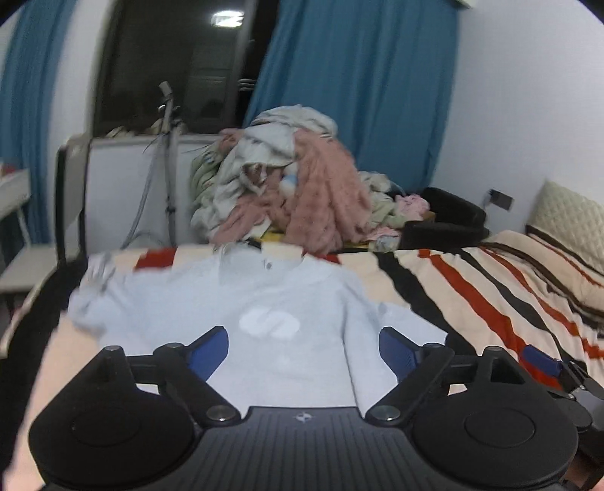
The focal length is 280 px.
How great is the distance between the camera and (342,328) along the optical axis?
49.6 centimetres

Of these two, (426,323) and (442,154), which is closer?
(426,323)

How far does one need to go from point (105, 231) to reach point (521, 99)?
2716 millimetres

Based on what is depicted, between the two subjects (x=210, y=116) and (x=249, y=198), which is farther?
(x=210, y=116)

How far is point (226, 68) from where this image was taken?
1349mm

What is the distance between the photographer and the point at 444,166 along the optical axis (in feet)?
6.15

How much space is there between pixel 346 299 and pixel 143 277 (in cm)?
41.1

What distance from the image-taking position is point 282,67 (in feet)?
4.28

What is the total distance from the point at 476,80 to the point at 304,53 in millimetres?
1245

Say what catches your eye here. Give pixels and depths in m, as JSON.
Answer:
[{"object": "white rounded logo", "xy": [270, 322], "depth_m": 0.464}]

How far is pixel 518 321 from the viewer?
60.6 centimetres

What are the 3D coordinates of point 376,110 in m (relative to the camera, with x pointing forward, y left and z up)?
(1.595, -0.452, 0.986)

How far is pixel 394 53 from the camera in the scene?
4.626ft

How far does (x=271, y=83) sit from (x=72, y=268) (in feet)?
4.46

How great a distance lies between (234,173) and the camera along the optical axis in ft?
3.67

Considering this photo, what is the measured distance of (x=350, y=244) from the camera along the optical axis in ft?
4.25

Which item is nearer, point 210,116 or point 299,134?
point 299,134

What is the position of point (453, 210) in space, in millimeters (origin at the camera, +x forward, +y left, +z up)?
(1673, -985, 351)
